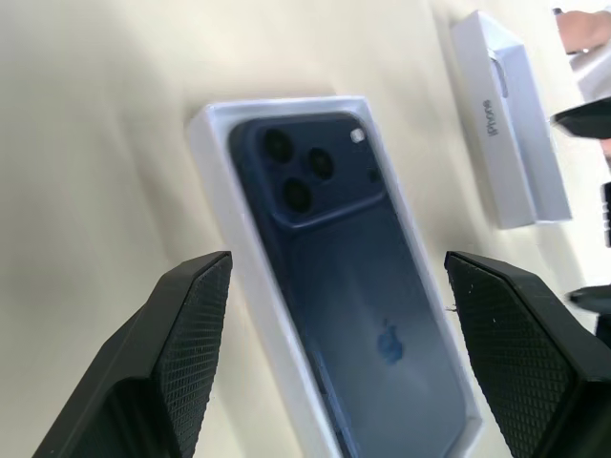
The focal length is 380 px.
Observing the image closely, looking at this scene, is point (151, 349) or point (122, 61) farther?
point (122, 61)

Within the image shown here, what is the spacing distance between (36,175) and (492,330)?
0.400ft

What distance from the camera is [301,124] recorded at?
0.15m

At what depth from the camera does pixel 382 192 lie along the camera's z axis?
0.17 meters

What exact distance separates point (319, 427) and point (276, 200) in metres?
0.08

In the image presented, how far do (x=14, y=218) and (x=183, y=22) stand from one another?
0.10 m

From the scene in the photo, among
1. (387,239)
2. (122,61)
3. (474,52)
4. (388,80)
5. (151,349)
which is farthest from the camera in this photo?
(474,52)

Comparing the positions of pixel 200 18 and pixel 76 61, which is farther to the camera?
pixel 200 18

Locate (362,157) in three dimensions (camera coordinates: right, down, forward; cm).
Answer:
(2.5, -3.3, 17.0)

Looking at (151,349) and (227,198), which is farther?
(227,198)

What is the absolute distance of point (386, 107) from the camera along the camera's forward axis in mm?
219

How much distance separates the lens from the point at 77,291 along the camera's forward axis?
10.2 centimetres

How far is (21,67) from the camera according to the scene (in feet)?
0.35

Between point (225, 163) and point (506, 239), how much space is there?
0.25 m

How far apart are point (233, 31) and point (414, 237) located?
0.405 ft

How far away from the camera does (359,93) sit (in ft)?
0.67

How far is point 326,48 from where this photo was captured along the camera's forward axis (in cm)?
19.5

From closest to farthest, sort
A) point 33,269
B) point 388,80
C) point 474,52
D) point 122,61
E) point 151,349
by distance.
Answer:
point 151,349, point 33,269, point 122,61, point 388,80, point 474,52

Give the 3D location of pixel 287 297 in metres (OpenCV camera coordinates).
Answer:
(-0.006, 0.023, 0.127)

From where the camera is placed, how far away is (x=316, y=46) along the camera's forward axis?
0.622 ft

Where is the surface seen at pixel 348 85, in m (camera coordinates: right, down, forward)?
(0.023, -0.077, 0.200)

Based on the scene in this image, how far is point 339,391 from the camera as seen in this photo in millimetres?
131

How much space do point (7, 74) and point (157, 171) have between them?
4.7 centimetres
